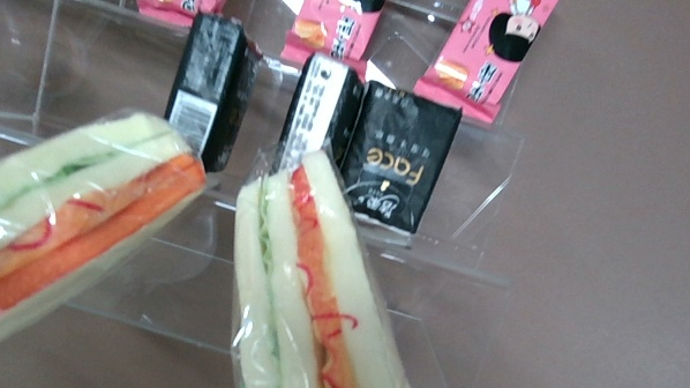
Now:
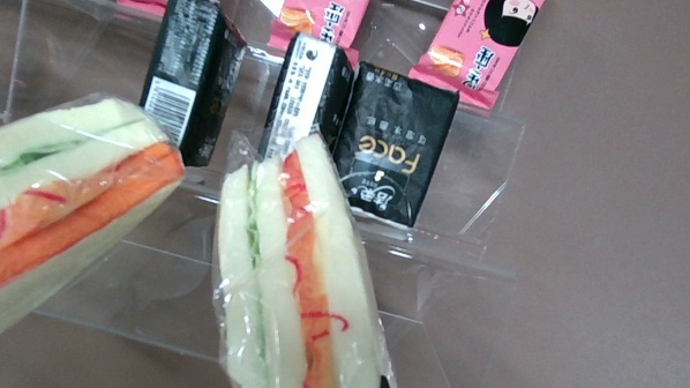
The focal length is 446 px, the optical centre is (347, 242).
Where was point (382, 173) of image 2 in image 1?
[388, 184]
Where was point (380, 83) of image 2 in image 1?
[388, 100]
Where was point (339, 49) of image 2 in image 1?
[351, 68]
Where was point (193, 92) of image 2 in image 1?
[214, 106]
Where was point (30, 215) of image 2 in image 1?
[72, 222]
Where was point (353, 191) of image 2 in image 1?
[360, 199]
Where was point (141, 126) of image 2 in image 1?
[167, 139]
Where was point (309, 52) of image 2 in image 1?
[323, 72]
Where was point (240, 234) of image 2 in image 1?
[254, 242]
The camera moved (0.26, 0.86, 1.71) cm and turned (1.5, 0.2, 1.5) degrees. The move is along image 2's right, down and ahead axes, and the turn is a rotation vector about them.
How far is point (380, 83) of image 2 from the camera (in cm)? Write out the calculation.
In image 1: (388, 100)
Lens distortion: small
With the camera's turn undone = (388, 100) rotated by (-1.5, -0.2, -1.5) degrees = (383, 112)
Shift in y = 112 - 83 = 29 px
Pixels from centre = 112 - 242 = -130 px
Depth = (focal length × move down - pixels from centre × move ahead) / shift = (446 × 0.86 - (-130) × 1.71) / 29 = (383.56 - (-222.3)) / 29 = 605.86 / 29 = 20.9 cm
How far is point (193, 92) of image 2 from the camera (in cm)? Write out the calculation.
In image 1: (214, 106)
Lens distortion: small
With the camera's turn undone = (214, 106) rotated by (-1.5, -0.2, -1.5) degrees = (210, 122)
Shift in y = 122 - 92 = 30 px
Pixels from centre = 122 - 242 = -120 px
Depth = (focal length × move down - pixels from centre × move ahead) / shift = (446 × 0.86 - (-120) × 1.71) / 30 = (383.56 - (-205.2)) / 30 = 588.76 / 30 = 19.6 cm
